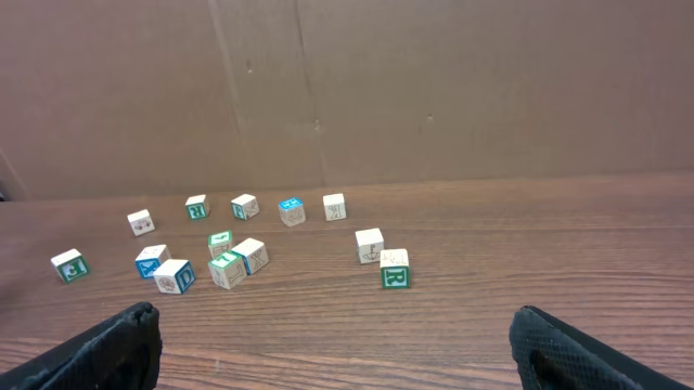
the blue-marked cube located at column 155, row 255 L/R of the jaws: Left.
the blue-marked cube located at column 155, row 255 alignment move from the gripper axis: Left: 247 mm, then down: 191 mm.
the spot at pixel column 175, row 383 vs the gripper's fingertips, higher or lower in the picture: Lower.
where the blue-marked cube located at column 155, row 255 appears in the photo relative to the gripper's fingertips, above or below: Above.
